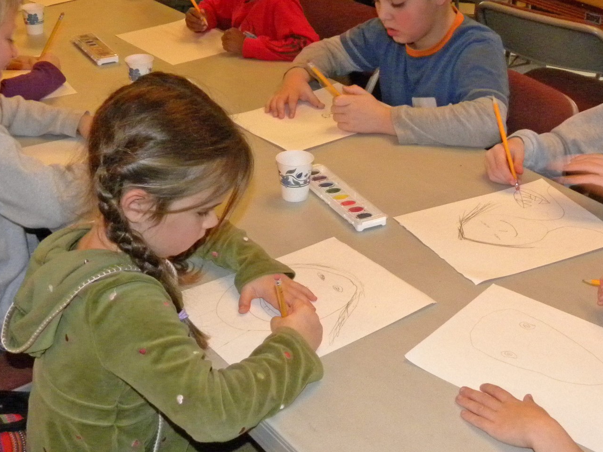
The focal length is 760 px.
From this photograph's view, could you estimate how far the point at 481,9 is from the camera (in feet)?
8.81

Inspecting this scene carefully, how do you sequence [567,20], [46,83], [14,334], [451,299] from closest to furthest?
[14,334], [451,299], [46,83], [567,20]

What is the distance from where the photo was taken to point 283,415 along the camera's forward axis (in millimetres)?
920

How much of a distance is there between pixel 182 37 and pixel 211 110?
1538 millimetres

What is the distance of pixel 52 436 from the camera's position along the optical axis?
3.37 ft

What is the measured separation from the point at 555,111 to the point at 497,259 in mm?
668

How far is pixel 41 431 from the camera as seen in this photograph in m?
1.04

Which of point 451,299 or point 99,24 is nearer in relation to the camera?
point 451,299

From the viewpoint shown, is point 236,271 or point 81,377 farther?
point 236,271

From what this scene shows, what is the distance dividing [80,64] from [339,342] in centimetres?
148

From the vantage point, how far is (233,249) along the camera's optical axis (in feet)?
3.95

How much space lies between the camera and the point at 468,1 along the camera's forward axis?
16.5 ft

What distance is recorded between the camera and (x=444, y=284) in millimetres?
1174

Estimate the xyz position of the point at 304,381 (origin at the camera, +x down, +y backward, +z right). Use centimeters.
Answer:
(19, -94, 0)

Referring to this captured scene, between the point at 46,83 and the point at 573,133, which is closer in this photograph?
the point at 573,133

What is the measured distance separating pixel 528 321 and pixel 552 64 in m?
1.79

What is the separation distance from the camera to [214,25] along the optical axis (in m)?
2.48

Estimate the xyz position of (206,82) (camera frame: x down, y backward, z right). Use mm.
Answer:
(-389, -2062, -257)

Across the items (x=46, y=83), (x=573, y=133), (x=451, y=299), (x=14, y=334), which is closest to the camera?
(x=14, y=334)

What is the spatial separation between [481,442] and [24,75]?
1.53 m

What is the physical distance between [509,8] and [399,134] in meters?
1.18

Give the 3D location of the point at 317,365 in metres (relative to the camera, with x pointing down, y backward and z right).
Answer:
(0.18, -0.96, 0.02)

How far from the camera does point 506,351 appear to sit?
3.35ft
